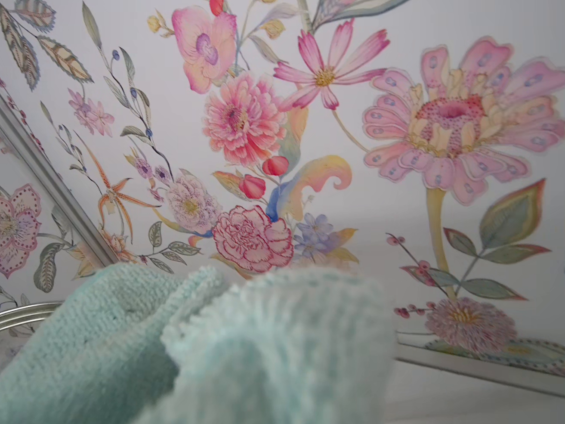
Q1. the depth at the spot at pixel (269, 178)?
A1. about 0.395 meters

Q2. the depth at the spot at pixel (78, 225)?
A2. about 0.616 meters

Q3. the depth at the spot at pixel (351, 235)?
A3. about 0.401 meters

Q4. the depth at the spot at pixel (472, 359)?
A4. about 0.422 meters

